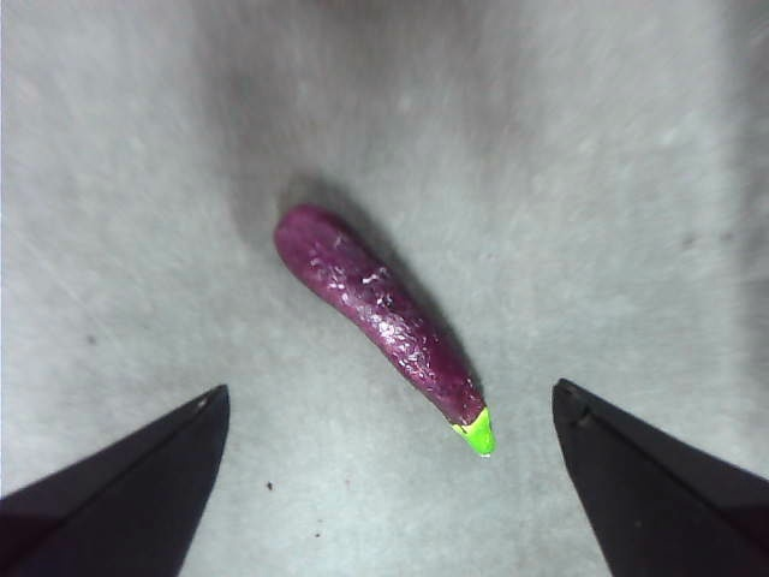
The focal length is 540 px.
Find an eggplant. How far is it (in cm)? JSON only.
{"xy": [379, 317], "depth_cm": 27.1}
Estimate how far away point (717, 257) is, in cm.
32.6
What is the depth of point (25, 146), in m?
0.284
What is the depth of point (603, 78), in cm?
31.3
